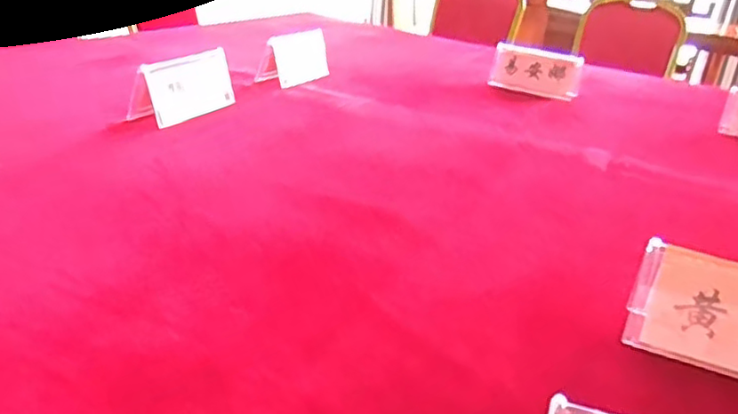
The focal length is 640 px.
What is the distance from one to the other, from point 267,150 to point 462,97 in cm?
70.1

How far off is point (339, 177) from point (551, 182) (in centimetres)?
34.1

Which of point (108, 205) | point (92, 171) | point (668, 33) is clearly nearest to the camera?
point (108, 205)

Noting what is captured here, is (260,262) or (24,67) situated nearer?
(260,262)

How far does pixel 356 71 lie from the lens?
170.6cm

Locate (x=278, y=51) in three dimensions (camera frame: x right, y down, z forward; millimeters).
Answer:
(-196, -340, 1384)

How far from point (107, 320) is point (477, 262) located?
0.412m

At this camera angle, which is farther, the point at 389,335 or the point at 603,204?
the point at 603,204

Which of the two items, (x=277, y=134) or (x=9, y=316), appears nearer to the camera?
(x=9, y=316)

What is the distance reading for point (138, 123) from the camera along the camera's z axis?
1064 mm

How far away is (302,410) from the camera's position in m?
0.487

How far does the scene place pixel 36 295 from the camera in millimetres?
589

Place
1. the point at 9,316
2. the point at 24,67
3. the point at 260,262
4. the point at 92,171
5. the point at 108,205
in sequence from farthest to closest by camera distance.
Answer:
the point at 24,67 > the point at 92,171 > the point at 108,205 > the point at 260,262 > the point at 9,316

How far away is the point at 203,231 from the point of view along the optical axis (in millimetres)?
735

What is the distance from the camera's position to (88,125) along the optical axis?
105.9 centimetres

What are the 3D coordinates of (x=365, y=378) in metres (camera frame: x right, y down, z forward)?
(-0.003, 0.143, 0.531)

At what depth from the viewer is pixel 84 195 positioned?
823mm

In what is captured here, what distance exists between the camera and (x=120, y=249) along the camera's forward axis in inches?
26.97

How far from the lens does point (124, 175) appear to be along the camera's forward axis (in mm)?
891

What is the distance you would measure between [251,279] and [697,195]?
0.752m

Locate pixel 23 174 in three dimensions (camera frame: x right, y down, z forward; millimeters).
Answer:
(-478, -45, 880)

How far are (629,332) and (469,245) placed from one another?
230mm

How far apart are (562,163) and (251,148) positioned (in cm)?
53.8
